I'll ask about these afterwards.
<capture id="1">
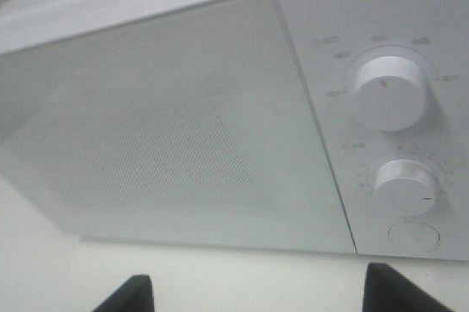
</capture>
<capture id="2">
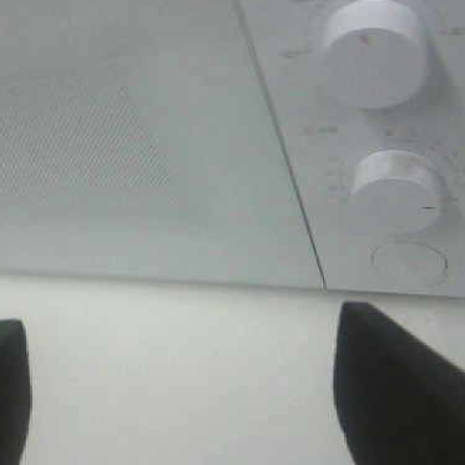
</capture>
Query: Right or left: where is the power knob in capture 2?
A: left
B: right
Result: B
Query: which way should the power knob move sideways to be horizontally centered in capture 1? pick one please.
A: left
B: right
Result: A
